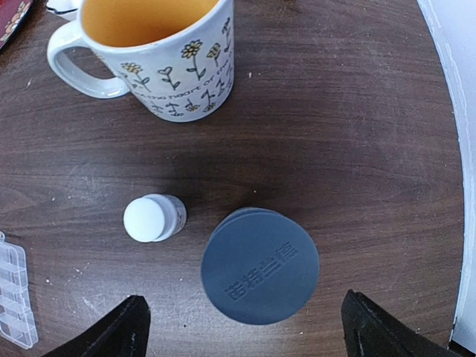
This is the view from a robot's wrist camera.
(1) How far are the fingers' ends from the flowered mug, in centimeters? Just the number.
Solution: 12.1
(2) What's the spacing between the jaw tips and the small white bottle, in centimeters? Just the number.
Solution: 8.4
